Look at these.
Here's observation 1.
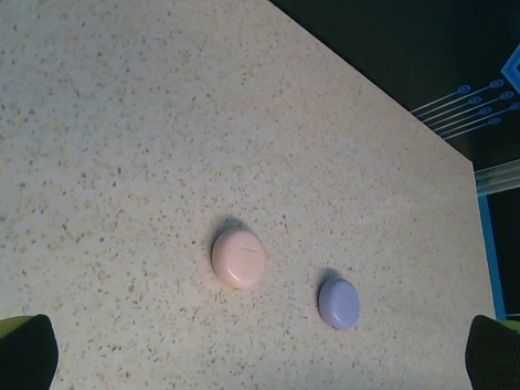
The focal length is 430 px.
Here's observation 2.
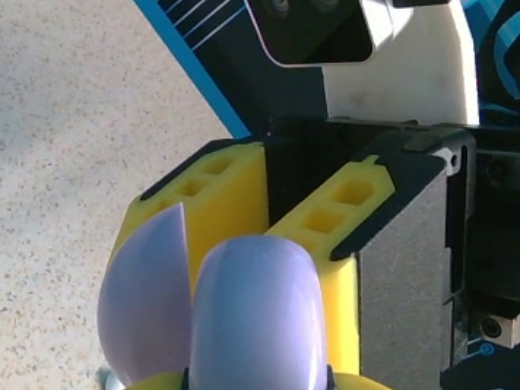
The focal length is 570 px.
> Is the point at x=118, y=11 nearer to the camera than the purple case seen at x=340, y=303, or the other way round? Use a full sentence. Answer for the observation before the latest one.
Comparing the purple case seen at x=340, y=303 and the point at x=118, y=11, the smaller distance from the camera belongs to the point at x=118, y=11.
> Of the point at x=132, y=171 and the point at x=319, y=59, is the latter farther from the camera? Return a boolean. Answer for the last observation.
false
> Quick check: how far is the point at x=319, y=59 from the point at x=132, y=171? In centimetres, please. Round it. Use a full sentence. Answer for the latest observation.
The distance separating the point at x=319, y=59 and the point at x=132, y=171 is roughly 34 centimetres.
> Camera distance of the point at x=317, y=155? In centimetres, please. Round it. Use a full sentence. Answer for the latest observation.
The point at x=317, y=155 lies at roughly 18 centimetres from the camera.
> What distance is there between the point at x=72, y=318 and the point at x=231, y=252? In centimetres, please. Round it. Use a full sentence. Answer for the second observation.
A string stretched from the point at x=72, y=318 to the point at x=231, y=252 would measure 31 centimetres.
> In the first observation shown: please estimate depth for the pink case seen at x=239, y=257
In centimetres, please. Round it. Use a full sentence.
The image puts the pink case seen at x=239, y=257 at a depth of 34 centimetres.
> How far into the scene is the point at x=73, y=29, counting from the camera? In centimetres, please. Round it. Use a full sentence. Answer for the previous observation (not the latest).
Along the camera's viewing axis, the point at x=73, y=29 is 31 centimetres out.
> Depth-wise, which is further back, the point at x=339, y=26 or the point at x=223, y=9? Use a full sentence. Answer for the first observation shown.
Of the point at x=339, y=26 and the point at x=223, y=9, the one farther from the camera is the point at x=339, y=26.
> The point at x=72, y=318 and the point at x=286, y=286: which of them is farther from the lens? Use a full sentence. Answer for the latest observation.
Looking at the point at x=72, y=318 and the point at x=286, y=286, the one further back is the point at x=72, y=318.
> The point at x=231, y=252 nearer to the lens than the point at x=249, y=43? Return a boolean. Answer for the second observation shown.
true
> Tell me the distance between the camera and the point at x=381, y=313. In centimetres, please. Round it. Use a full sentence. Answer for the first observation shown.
The distance from the camera to the point at x=381, y=313 is 49 centimetres.
